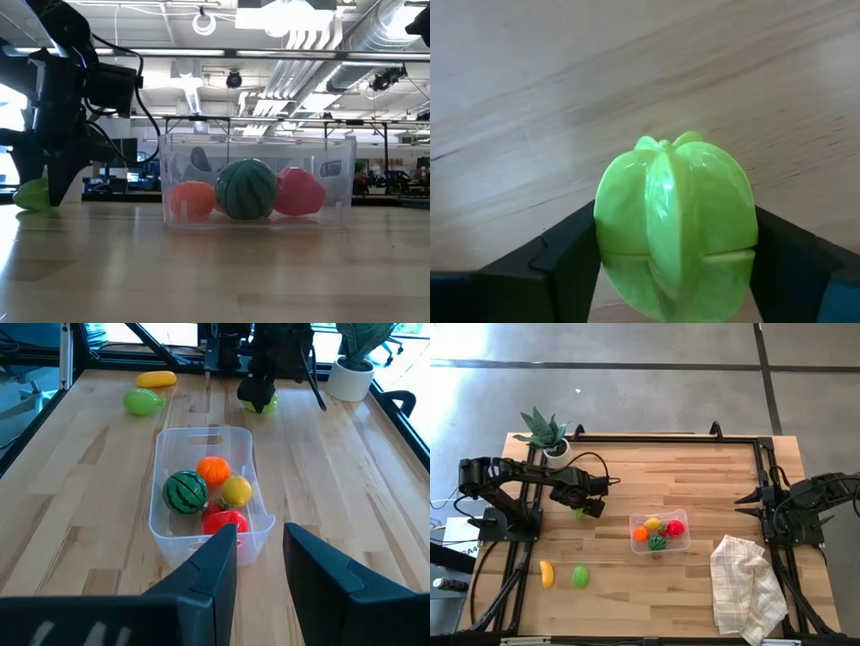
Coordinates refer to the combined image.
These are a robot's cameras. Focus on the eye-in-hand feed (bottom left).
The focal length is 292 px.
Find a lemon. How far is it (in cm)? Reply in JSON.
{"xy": [236, 490], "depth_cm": 40.5}
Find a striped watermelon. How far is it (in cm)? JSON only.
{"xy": [185, 493], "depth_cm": 38.7}
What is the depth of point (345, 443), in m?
0.569
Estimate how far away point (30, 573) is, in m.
0.334
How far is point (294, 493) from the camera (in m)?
0.465
